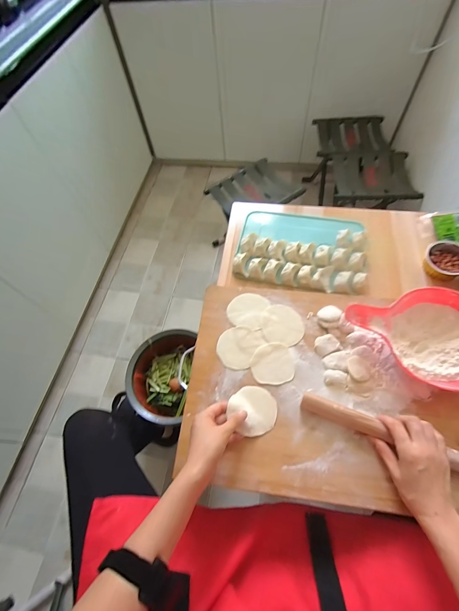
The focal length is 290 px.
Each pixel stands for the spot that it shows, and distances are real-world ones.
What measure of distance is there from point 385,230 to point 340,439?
1.561ft

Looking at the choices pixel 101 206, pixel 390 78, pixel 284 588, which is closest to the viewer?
pixel 284 588

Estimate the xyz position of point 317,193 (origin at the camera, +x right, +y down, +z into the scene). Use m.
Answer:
(0.464, -0.595, 1.517)

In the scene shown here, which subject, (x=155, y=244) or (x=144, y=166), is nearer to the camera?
(x=155, y=244)

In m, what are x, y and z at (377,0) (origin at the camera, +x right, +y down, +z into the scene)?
(0.496, -1.024, 0.959)

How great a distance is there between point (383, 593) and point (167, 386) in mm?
642

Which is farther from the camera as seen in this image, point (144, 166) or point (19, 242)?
point (144, 166)

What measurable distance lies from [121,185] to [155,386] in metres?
1.127

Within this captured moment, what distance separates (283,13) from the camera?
1.067 m

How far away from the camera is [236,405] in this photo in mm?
467

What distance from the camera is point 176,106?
56.64 inches

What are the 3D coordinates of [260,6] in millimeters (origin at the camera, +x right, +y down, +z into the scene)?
(115, -1121, 1071)

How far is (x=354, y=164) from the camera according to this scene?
114.4 centimetres

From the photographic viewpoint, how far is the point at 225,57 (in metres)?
1.218

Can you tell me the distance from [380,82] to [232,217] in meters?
0.994

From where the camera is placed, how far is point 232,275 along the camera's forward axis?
0.622m

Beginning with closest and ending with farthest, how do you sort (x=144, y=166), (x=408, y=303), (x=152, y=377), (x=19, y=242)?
(x=408, y=303)
(x=152, y=377)
(x=19, y=242)
(x=144, y=166)

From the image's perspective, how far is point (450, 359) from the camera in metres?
0.471

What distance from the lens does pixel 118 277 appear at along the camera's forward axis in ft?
4.352

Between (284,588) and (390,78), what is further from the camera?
(390,78)

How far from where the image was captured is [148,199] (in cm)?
162.3

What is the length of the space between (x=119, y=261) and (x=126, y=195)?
0.403m

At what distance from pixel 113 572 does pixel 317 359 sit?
0.389 metres
